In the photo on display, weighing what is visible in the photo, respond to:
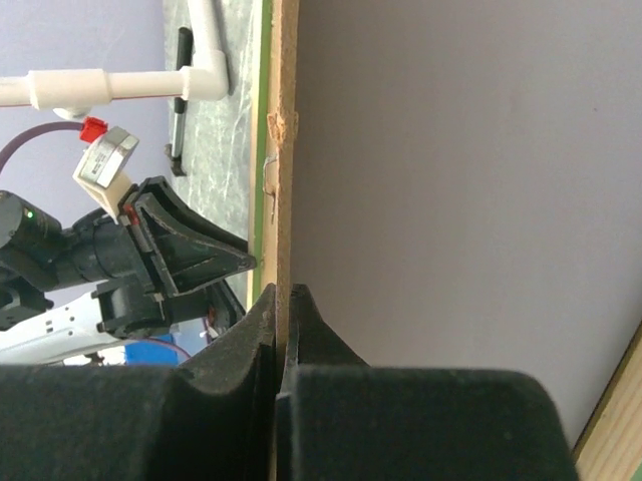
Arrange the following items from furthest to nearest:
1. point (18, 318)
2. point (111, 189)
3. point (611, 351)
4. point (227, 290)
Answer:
1. point (227, 290)
2. point (18, 318)
3. point (111, 189)
4. point (611, 351)

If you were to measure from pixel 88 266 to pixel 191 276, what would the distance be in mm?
91

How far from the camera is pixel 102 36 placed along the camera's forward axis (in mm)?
678

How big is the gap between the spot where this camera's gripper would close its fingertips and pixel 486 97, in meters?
0.127

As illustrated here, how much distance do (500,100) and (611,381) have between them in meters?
0.125

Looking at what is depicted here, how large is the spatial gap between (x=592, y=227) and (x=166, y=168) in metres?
0.774

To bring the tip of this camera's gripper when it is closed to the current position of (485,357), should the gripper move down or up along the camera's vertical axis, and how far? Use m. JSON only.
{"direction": "down", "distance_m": 0.040}

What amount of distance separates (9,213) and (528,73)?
0.371m

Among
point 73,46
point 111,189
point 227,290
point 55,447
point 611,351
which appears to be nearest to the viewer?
point 55,447

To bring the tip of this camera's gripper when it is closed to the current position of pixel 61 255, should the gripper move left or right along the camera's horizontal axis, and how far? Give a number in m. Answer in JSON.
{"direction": "left", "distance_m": 0.221}

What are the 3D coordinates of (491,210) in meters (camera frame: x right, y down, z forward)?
(0.080, -0.014, 0.208)

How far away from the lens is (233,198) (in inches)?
20.21

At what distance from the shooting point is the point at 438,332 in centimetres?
22.9

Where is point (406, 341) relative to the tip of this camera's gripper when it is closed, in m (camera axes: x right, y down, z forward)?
(0.056, 0.035, 0.082)

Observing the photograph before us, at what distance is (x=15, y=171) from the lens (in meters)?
0.701

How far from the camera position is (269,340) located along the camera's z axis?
0.096 m

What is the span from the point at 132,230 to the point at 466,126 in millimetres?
297

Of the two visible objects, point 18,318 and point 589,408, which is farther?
point 18,318

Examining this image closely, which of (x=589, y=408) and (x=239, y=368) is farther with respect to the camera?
(x=589, y=408)

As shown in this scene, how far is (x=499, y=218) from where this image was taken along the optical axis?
0.679ft

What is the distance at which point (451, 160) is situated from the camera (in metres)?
0.211

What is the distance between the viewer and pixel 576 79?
0.550 feet

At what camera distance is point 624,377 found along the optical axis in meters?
0.171

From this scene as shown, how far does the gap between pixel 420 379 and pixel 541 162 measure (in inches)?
7.18

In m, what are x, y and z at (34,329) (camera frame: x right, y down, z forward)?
(-0.364, 0.113, 0.537)

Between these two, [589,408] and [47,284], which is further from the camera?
[47,284]

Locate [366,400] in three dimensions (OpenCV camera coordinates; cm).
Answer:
(0.3, 1.2, 3.2)
